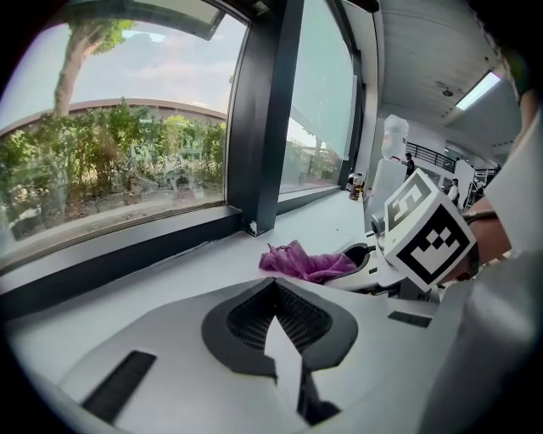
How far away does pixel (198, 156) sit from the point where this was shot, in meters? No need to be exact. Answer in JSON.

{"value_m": 0.25}

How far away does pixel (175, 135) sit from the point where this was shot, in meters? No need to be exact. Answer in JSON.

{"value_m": 0.20}

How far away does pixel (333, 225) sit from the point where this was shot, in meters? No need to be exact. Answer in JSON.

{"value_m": 0.44}

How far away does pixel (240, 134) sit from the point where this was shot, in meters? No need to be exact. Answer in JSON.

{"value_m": 0.25}

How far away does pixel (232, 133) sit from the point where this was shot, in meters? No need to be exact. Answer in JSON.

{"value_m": 0.27}

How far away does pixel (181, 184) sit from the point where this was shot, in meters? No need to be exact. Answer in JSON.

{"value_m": 0.24}

